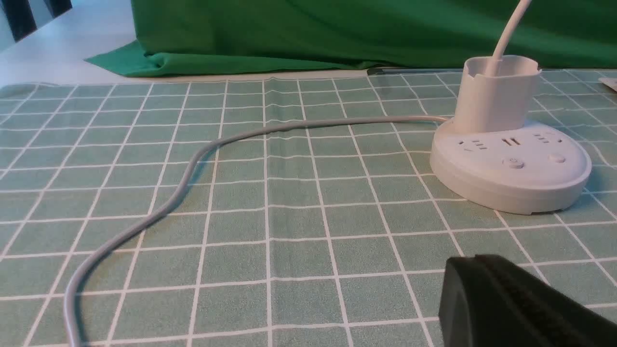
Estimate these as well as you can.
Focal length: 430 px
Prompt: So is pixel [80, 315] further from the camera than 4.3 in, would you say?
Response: yes

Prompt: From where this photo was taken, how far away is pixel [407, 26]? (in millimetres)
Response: It's 569 mm away.

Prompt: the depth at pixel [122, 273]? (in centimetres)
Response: About 30.0 cm.

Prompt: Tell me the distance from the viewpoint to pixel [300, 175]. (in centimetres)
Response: It's roughly 39.7 cm from the lens.

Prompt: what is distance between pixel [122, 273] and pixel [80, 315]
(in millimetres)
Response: My estimate is 37 mm.

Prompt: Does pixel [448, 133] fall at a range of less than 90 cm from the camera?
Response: yes

